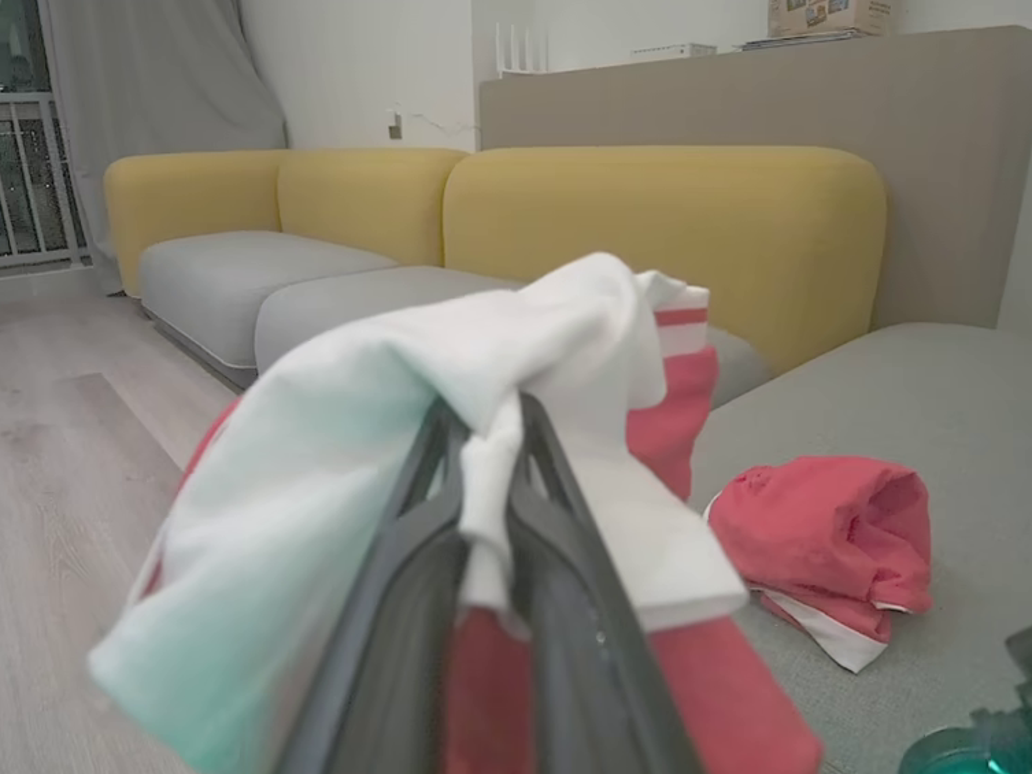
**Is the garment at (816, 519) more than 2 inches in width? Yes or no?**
Yes

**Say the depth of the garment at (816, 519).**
19.1 inches

